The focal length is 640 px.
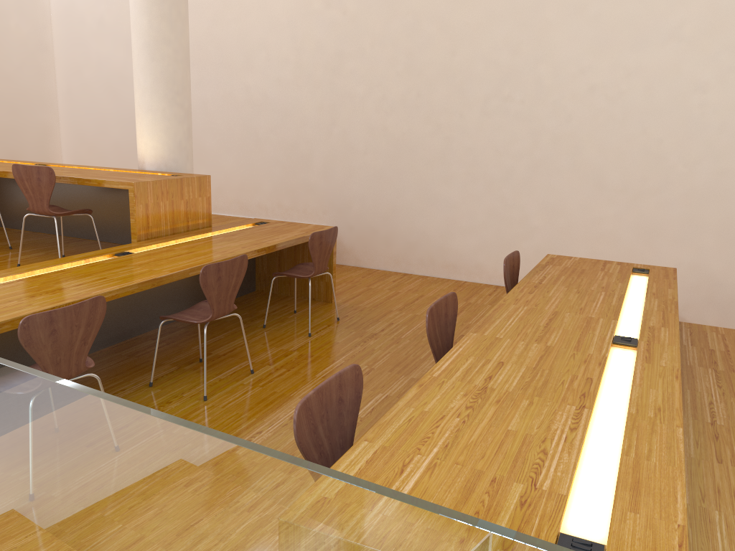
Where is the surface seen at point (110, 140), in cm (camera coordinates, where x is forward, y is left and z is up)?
(737, 297, 156)

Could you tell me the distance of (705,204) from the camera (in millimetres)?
4932

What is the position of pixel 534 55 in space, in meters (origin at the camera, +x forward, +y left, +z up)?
(5.25, -1.38, 1.81)

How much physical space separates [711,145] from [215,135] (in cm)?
466

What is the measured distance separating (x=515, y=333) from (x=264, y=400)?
1.39 metres

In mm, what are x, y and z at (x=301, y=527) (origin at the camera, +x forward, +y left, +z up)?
(1208, 126, -479)

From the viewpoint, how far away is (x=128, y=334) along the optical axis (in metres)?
4.06

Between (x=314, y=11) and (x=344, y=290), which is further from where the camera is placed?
(x=314, y=11)

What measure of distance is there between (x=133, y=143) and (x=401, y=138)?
328 cm

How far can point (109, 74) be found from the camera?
7184 mm

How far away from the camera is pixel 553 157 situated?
534cm

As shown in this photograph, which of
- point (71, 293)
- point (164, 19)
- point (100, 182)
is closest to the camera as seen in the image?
point (71, 293)

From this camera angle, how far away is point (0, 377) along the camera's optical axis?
163 cm

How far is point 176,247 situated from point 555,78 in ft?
10.9

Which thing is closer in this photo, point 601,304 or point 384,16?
point 601,304

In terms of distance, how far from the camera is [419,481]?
144 centimetres

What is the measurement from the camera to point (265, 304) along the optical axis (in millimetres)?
4933

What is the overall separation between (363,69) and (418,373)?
3350 millimetres

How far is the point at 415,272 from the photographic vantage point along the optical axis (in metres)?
6.08

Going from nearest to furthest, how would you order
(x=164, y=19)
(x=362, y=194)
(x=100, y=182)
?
(x=100, y=182) → (x=164, y=19) → (x=362, y=194)

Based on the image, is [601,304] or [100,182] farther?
[100,182]

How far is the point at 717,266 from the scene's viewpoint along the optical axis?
4.98 metres

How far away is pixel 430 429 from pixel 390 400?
1615 mm
